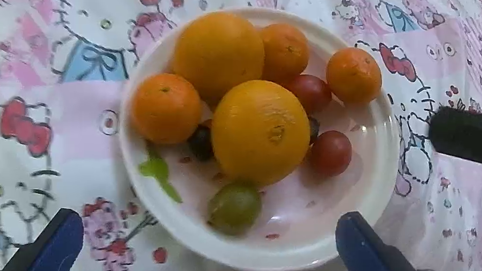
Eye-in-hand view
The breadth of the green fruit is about 3.5 cm.
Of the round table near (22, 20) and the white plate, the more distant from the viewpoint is the round table.
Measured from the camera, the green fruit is 16.7 cm away.
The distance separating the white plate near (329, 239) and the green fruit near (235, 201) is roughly 6.6 cm.
